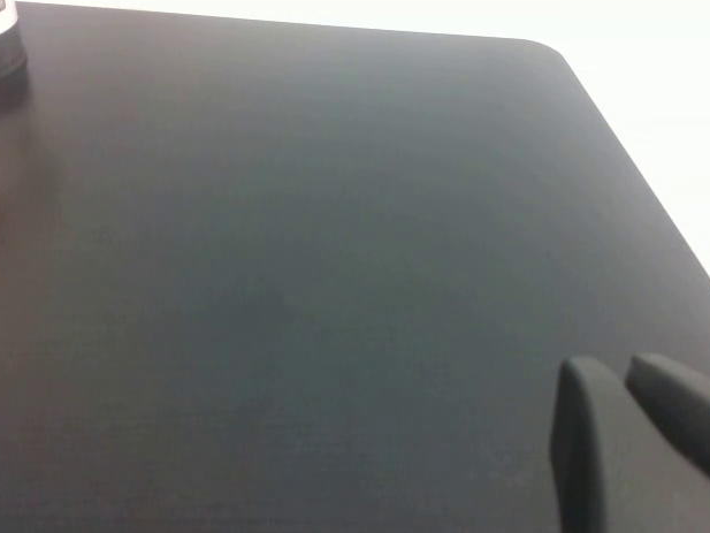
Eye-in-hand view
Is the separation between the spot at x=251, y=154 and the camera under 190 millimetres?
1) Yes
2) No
2) No

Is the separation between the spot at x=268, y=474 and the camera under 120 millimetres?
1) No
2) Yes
1) No

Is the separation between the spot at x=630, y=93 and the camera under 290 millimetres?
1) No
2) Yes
1) No

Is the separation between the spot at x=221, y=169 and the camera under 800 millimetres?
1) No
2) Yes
2) Yes

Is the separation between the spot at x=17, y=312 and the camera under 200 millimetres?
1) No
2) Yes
1) No

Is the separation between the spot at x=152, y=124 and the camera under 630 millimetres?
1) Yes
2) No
1) Yes

